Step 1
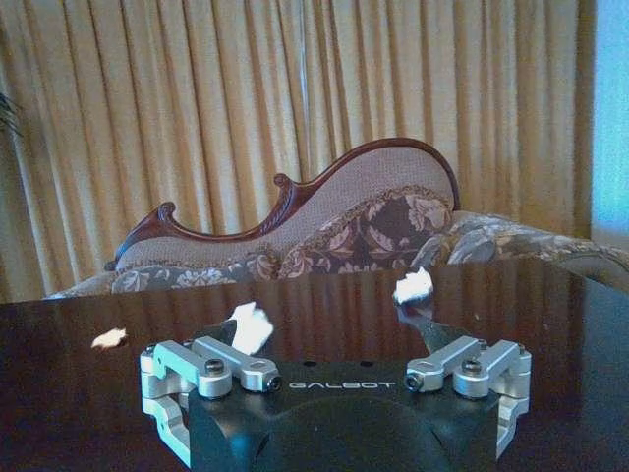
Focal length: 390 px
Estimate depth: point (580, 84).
Around 218 centimetres.
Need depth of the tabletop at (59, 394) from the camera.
The camera is 36 centimetres from the tabletop at (59, 394).
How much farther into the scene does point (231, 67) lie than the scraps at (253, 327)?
by 180 centimetres
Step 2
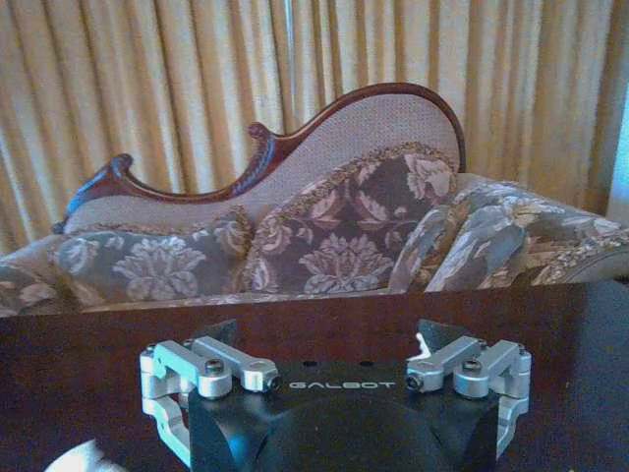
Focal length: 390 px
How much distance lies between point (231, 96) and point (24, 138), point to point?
My estimate is 112 centimetres.
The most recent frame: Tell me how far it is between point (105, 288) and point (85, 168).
About 106 centimetres.
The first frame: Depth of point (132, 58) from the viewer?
About 220 centimetres from the camera.
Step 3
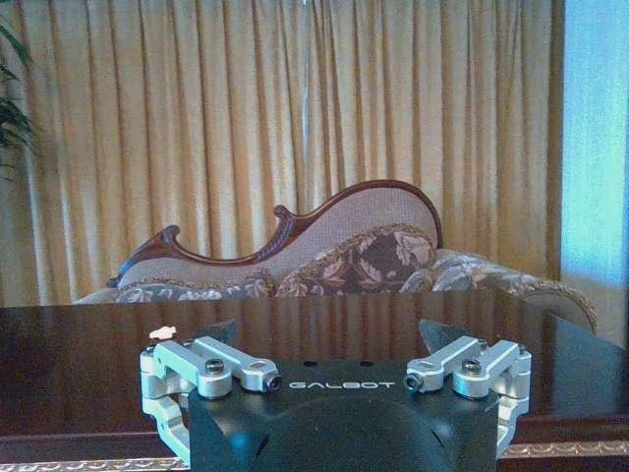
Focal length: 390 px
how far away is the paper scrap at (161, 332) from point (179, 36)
I get 232 centimetres.
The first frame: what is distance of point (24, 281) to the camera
Approximately 241 centimetres.
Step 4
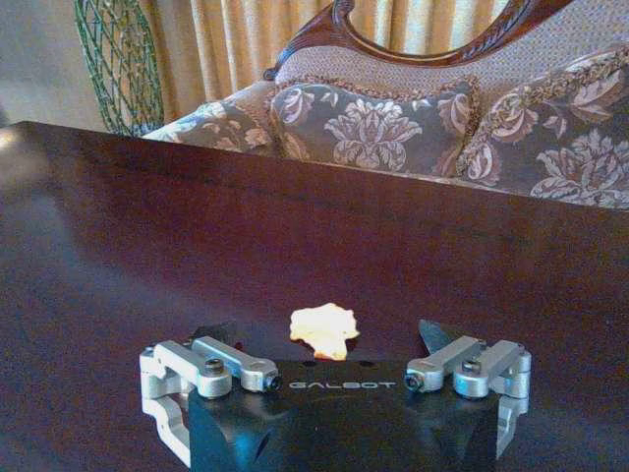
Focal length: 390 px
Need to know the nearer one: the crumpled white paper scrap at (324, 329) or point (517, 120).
The crumpled white paper scrap at (324, 329) is nearer the lens.
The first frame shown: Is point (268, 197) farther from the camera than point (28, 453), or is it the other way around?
Point (268, 197) is further.
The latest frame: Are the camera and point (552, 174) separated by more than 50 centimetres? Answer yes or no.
yes
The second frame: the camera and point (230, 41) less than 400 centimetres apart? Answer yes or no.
yes
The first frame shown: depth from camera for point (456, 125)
Point (456, 125) sits about 224 centimetres away.
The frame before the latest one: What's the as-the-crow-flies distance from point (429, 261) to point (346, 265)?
The distance is about 36 centimetres.
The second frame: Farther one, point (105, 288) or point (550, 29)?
Point (550, 29) is the farther one.
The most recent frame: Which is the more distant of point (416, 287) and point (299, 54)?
That's point (299, 54).
